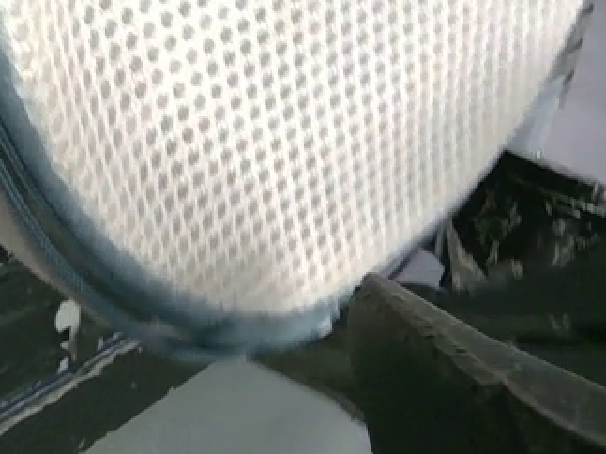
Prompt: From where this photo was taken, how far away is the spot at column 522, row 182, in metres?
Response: Roughly 0.420 metres

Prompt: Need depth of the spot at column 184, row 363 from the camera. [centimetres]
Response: Roughly 42.9 centimetres

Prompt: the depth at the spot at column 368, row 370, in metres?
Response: Roughly 0.146 metres

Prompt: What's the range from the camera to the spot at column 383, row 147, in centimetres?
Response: Roughly 18.0 centimetres

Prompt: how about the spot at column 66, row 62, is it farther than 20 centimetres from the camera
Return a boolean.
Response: False

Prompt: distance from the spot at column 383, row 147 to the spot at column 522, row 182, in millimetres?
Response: Roughly 255 millimetres

